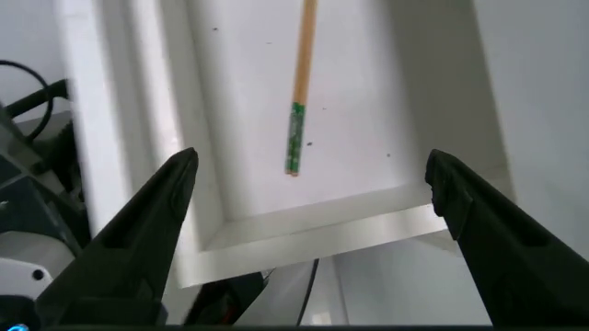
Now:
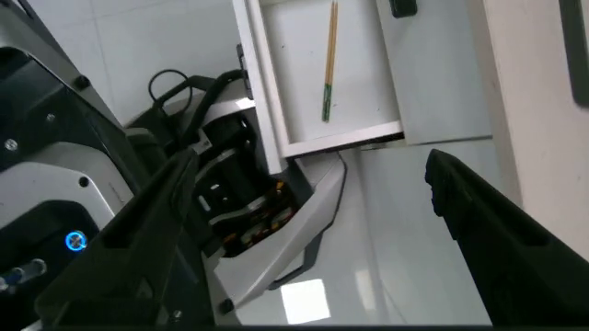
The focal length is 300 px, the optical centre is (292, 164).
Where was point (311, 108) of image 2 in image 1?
[267, 149]
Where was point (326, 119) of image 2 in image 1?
[293, 171]
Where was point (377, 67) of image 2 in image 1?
[388, 78]
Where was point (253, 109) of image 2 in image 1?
hidden
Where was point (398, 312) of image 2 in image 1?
out of view
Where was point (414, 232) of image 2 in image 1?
out of view
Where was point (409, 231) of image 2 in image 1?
out of view
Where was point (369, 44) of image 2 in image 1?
[374, 37]
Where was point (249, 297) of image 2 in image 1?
out of view
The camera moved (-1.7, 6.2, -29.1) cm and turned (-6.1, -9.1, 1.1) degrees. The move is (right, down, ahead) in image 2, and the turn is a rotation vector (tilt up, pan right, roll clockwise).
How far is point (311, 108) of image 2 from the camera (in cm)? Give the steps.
Same point in image 1: (267, 149)
Lens distortion: small
Without the rotation = (267, 149) rotated by (6.1, 9.1, -1.1) degrees = (314, 117)
Shift in y = 117 - 108 = 9 px, too small to triangulate
Depth by eye ~ 59.9 cm
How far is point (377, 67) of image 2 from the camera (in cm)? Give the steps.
Same point in image 1: (388, 78)
Lens distortion: small
Without the rotation = (388, 78) rotated by (6.1, 9.1, -1.1) degrees = (447, 32)
Shift in x = 447 - 377 = 70 px
Pixels from centre = 447 - 292 = 155 px
Depth = (focal length * move right - pixels from centre * move ahead) / shift = (300 * (-1.7) - 155 * (-29.1)) / 70 = (-510 - (-4510.5)) / 70 = 4000.5 / 70 = 57.1 cm
